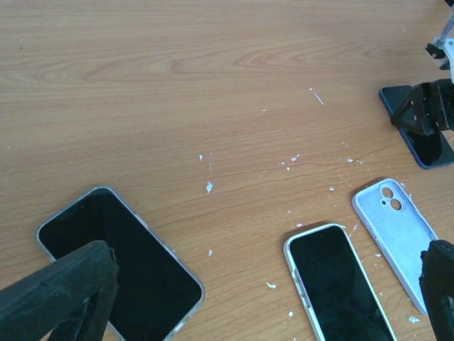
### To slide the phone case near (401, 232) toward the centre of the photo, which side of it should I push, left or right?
right

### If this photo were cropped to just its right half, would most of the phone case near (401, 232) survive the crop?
yes

